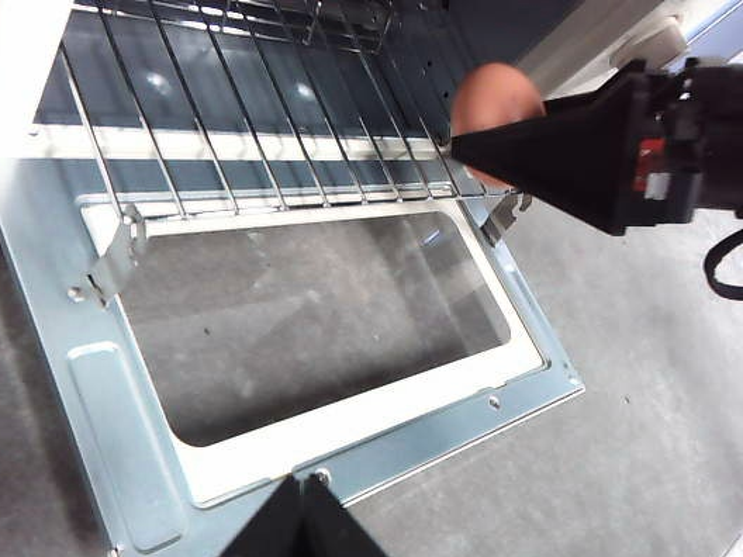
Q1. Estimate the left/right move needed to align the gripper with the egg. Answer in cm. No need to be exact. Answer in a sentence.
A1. Seen from the wrist camera, the egg is offset from the fingertips by 9 cm to the right.

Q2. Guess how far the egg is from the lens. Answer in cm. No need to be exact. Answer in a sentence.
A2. The distance from the camera to the egg is 32 cm.

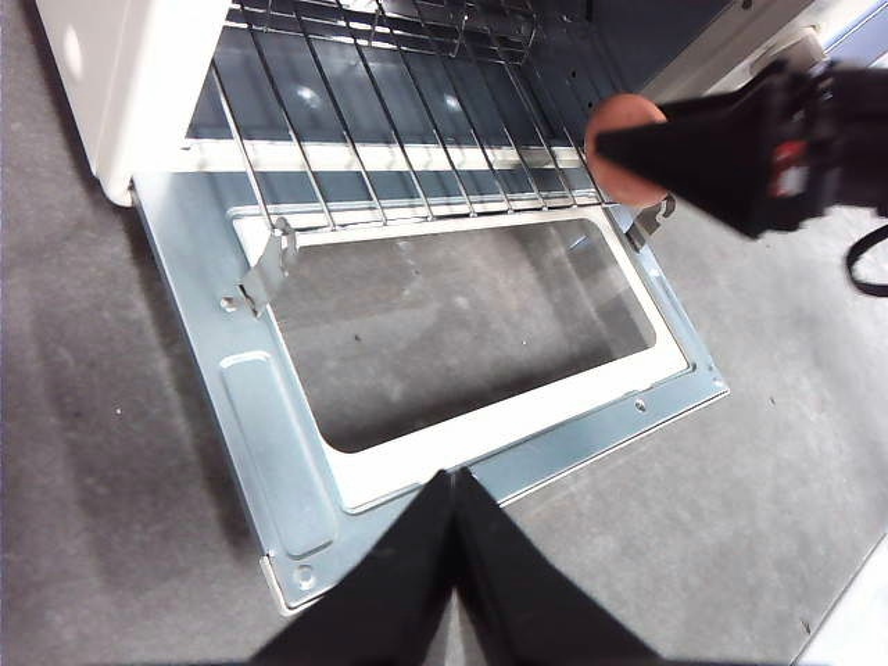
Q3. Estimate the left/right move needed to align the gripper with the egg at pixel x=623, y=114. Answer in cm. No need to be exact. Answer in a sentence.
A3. Seen from the wrist camera, the egg at pixel x=623, y=114 is offset from the fingertips by 8 cm to the right.

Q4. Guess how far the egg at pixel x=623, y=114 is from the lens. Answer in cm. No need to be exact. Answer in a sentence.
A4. The distance from the camera to the egg at pixel x=623, y=114 is 31 cm.

